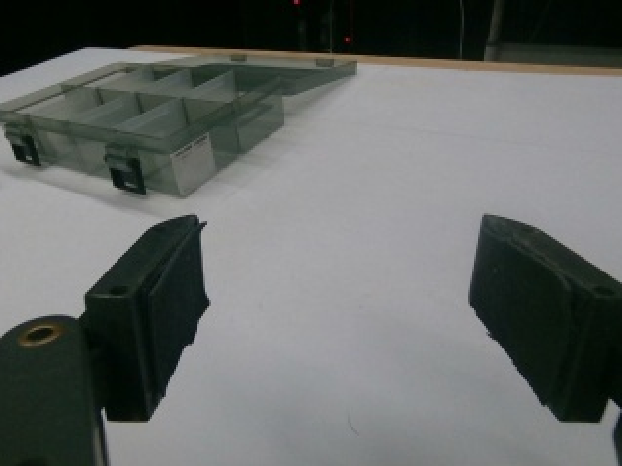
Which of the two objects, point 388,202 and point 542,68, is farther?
point 542,68

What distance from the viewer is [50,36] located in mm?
914

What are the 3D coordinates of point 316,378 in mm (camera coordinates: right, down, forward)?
(2, 54, 159)

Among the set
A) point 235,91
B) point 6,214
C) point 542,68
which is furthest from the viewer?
point 542,68

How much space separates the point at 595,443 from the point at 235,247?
0.548ft

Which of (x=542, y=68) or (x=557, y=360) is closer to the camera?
(x=557, y=360)

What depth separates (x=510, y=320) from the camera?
0.087 meters

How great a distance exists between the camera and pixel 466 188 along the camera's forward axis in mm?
254

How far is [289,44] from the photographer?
1.643 meters

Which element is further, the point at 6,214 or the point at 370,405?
the point at 6,214

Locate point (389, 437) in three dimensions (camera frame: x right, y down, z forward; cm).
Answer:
(2.6, 6.6, 13.9)

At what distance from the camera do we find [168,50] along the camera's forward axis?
627 mm

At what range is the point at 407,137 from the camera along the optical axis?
12.42 inches

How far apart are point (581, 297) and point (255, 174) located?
0.239 meters

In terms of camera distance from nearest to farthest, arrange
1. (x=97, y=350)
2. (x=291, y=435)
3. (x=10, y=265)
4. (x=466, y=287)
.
1. (x=97, y=350)
2. (x=291, y=435)
3. (x=466, y=287)
4. (x=10, y=265)

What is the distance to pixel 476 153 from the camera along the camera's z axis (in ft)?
0.945

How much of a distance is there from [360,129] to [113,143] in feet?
0.580

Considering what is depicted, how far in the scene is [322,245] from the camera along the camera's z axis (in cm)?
22.1

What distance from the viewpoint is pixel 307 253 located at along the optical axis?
8.57 inches

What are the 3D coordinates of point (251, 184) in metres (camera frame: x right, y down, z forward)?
(-0.038, -0.031, 0.278)

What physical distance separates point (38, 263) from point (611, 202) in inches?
12.23

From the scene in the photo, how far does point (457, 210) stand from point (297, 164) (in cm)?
11.3

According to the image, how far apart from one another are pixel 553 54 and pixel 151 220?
159.9 centimetres
